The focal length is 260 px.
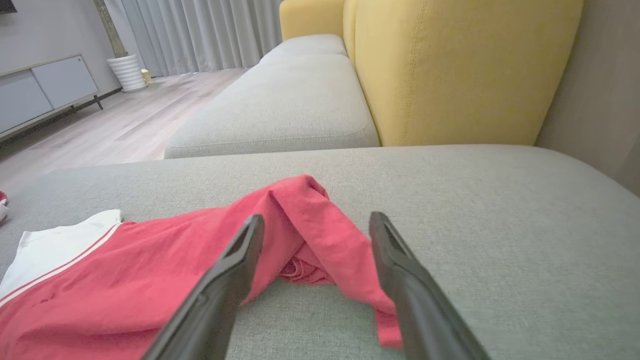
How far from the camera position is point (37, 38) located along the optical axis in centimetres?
218.6

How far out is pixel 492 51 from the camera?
0.461 meters

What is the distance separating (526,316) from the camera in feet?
0.630

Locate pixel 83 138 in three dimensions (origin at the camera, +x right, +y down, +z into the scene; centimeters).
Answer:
(-170.0, -29.9, 180.5)

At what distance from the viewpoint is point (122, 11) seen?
323.5cm

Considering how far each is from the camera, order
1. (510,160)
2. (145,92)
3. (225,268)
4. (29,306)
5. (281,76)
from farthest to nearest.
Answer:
(145,92), (281,76), (510,160), (29,306), (225,268)

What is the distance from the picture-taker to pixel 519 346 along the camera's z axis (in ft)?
0.575

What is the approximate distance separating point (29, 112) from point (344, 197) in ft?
8.871

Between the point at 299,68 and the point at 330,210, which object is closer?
the point at 330,210

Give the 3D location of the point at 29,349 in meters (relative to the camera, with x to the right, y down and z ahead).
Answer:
(-0.210, 0.122, 0.161)

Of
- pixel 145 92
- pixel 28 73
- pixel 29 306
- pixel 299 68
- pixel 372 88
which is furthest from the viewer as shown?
pixel 145 92

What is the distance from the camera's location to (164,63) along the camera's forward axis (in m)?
3.642

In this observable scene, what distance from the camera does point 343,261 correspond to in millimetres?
185

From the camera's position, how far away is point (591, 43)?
44.5cm

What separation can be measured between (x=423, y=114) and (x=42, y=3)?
3.528m

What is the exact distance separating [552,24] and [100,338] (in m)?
0.717

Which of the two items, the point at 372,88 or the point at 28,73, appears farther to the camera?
the point at 28,73

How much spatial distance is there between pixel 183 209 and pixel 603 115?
67.5 cm

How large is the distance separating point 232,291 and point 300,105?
0.686m

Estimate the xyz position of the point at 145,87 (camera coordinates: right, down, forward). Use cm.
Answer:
(-211.2, -111.9, 314.2)

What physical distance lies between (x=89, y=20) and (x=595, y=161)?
4084 mm

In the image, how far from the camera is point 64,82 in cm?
208.7

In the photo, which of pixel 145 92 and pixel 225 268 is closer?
pixel 225 268
